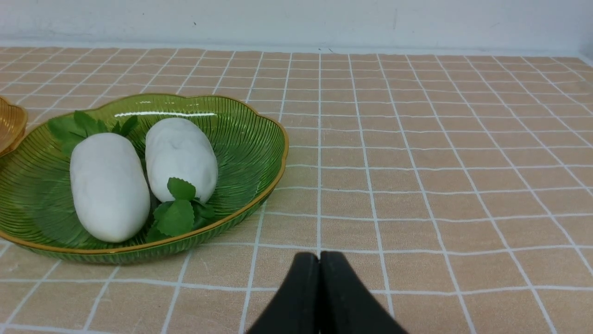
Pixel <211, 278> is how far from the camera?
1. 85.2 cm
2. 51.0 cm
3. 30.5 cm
3. 30.5 cm
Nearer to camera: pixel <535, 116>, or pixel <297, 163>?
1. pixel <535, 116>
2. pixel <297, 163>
2. pixel <297, 163>
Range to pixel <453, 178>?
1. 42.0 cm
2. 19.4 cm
1. 42.0 cm
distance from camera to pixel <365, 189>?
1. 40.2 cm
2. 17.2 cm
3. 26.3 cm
1. 40.2 cm
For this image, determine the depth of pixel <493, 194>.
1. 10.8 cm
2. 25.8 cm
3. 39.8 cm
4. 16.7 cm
3. 39.8 cm
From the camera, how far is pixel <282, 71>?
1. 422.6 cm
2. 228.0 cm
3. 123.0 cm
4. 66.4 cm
4. 66.4 cm
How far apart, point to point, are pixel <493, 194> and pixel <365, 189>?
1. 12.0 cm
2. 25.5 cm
1. 12.0 cm
